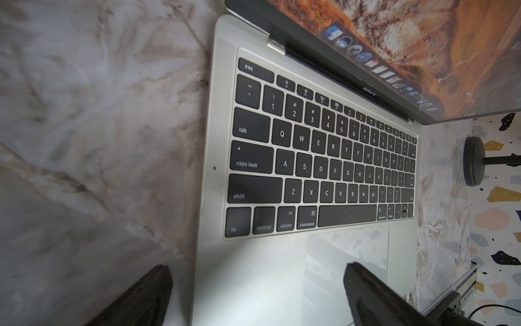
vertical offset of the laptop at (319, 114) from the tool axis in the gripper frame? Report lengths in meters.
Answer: In the gripper's frame, the vertical correction needed to align with the laptop at (319, 114) is 0.058 m up.
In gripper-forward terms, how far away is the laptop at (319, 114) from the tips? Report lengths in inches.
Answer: The forward offset of the laptop at (319, 114) from the gripper's fingertips along the gripper's axis is 3.3 in.
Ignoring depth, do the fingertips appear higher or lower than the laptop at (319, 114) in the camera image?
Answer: The fingertips are lower in the camera image.
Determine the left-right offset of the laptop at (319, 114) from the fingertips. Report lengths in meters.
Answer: Compared with the fingertips, the laptop at (319, 114) sits off to the side by 0.049 m to the right.
